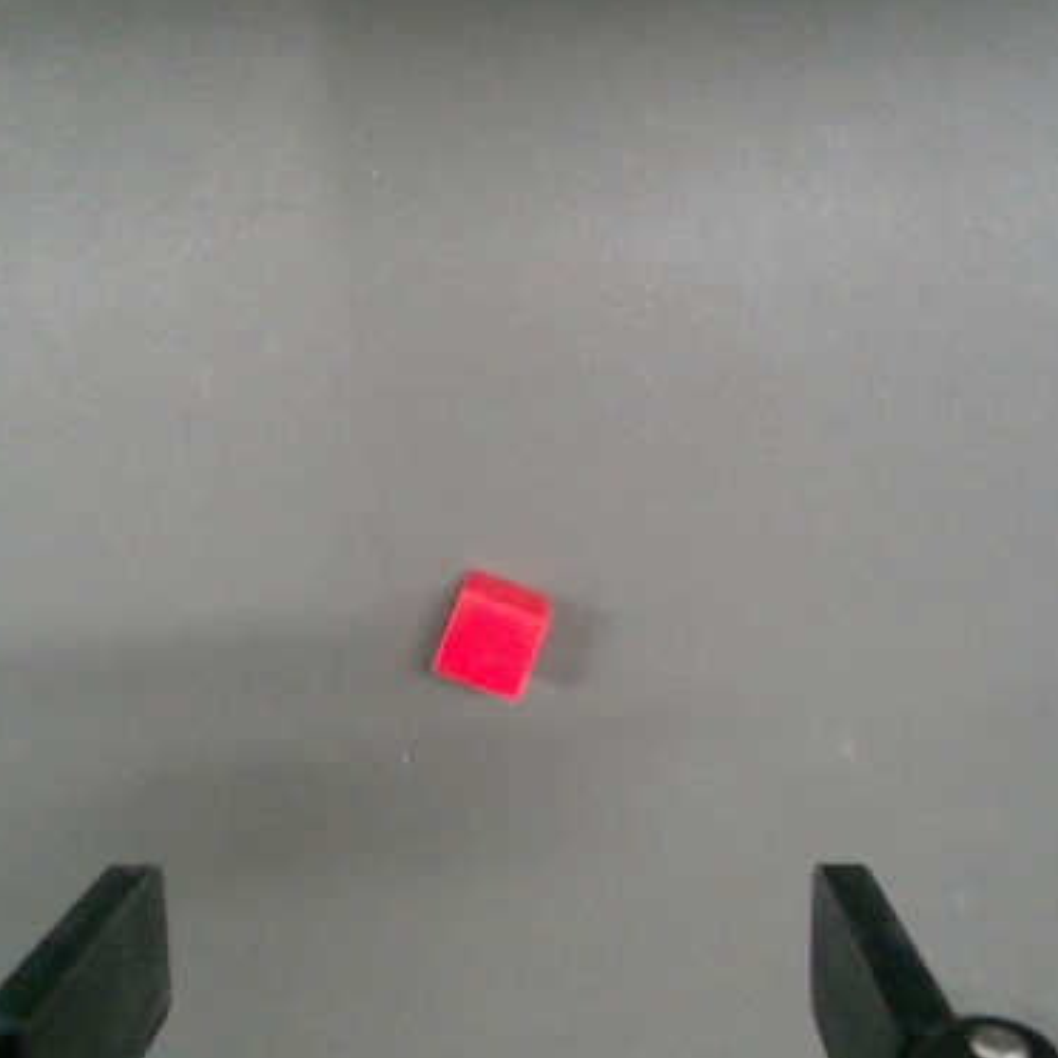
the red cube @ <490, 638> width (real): 37 mm
